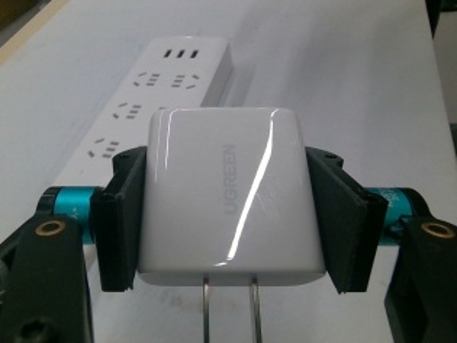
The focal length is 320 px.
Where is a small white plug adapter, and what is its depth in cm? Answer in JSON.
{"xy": [228, 233], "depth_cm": 8.8}
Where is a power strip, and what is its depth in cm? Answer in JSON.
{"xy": [177, 76], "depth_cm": 28.3}
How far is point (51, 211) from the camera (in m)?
0.083
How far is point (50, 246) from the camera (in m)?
0.066
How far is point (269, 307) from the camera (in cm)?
17.7
